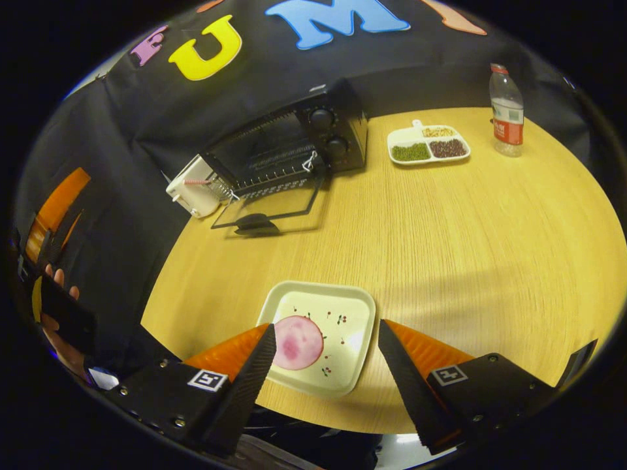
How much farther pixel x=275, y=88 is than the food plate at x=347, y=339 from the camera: 294 millimeters.
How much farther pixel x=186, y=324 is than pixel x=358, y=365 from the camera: 153 millimeters.
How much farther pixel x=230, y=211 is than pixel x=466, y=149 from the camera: 191 millimeters.
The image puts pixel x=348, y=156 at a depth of 338 millimeters.
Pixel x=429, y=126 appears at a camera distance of 331 millimeters.
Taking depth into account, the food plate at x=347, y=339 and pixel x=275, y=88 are 717 millimeters apart.
